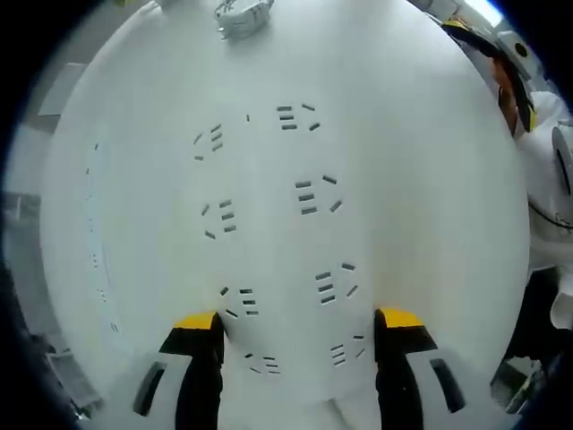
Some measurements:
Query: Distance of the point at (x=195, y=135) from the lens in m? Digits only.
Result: 0.124
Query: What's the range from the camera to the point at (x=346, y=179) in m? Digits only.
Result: 0.123
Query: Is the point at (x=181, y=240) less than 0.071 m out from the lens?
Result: No
